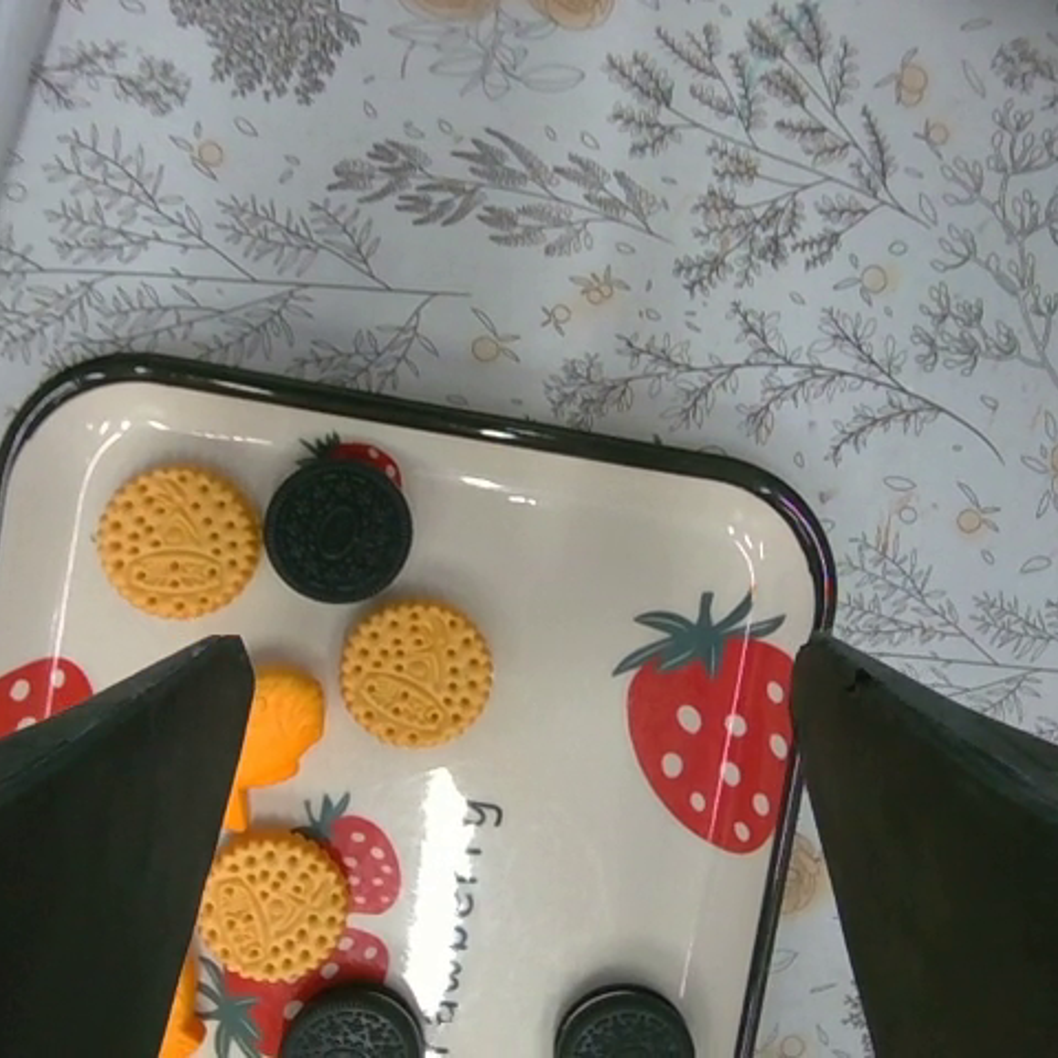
**For my lab report, what is the width of the golden cookie at (417, 655)? Tell me briefly.**
About 4.7 cm.

**How far apart are the strawberry-print tray at (567, 843) and the golden cookie at (417, 655) in real space, point to point? Tell me briefly.**
About 8.3 cm, straight-line.

